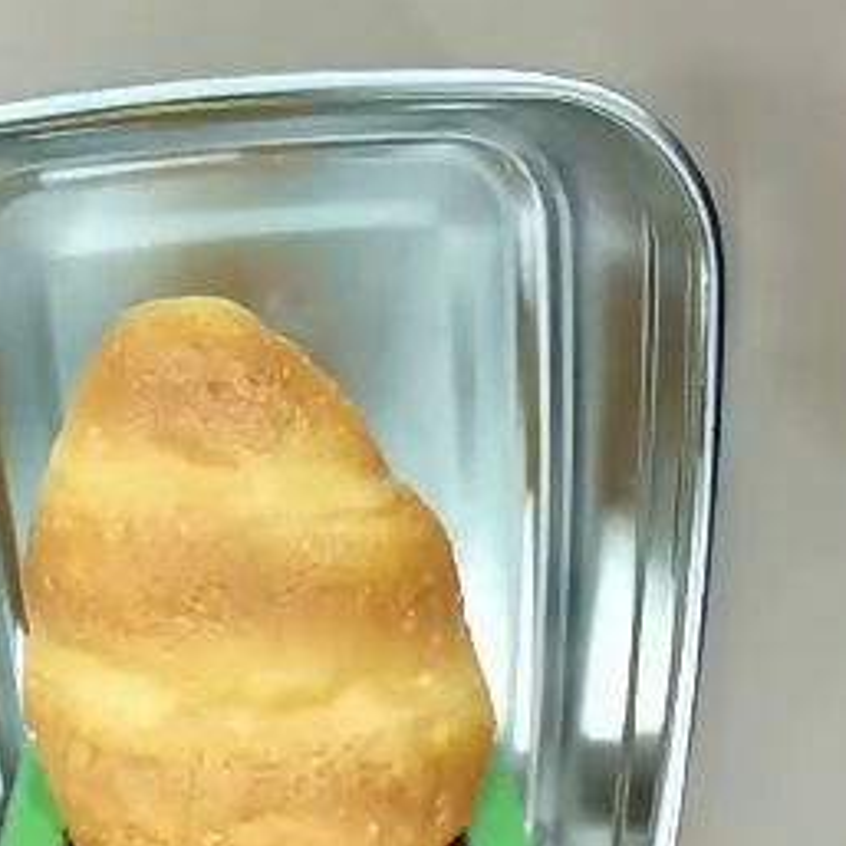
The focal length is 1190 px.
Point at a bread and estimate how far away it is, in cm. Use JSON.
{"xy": [255, 689], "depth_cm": 11.2}
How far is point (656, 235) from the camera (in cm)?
16.8
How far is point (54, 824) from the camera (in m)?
0.124
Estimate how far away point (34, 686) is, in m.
0.119
